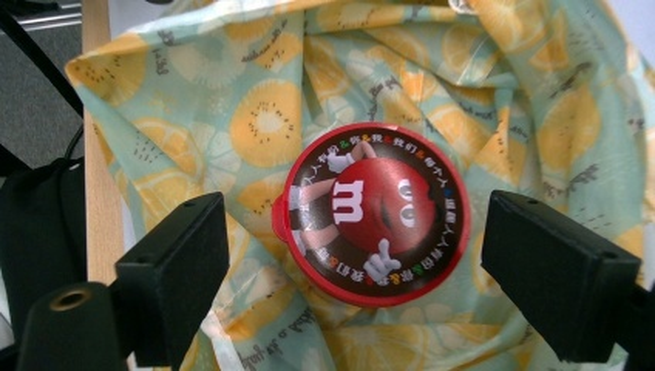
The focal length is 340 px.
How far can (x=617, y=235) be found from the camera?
0.132m

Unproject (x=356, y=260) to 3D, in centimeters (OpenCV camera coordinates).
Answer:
(0.9, 2.4, 10.8)

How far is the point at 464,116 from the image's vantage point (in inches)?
7.94

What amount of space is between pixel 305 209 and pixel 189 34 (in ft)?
0.317

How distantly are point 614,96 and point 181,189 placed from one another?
18.6 centimetres

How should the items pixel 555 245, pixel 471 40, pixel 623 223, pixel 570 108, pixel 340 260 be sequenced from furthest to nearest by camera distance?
pixel 471 40 → pixel 570 108 → pixel 623 223 → pixel 340 260 → pixel 555 245

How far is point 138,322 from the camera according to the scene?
64mm

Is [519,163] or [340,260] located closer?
[340,260]

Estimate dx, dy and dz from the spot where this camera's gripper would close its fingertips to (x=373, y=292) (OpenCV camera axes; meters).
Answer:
(0.006, 0.027, -0.007)

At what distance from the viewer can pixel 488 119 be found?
206 millimetres

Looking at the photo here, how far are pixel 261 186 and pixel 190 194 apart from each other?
4.1cm

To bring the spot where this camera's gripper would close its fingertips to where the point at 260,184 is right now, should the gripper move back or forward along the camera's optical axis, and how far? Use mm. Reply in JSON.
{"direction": "forward", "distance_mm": 62}

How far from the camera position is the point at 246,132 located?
0.600ft

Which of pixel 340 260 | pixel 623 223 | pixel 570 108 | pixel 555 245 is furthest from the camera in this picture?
pixel 570 108

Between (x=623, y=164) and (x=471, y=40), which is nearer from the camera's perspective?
(x=623, y=164)

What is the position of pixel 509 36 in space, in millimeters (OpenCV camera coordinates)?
(97, -80, 179)

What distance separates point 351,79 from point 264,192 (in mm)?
82

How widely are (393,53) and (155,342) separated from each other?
19.1 cm

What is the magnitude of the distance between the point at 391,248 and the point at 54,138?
1.134 meters

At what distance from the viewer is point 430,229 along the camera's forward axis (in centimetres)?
11.0

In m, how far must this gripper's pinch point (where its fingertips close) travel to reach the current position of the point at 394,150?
0.024

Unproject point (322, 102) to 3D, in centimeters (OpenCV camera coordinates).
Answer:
(-0.3, -4.9, 19.9)

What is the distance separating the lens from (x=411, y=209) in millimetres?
111

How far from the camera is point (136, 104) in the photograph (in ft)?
0.545

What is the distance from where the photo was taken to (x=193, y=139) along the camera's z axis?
17.7 centimetres

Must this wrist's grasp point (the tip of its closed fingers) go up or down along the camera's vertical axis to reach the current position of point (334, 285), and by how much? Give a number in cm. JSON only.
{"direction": "down", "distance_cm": 2.5}
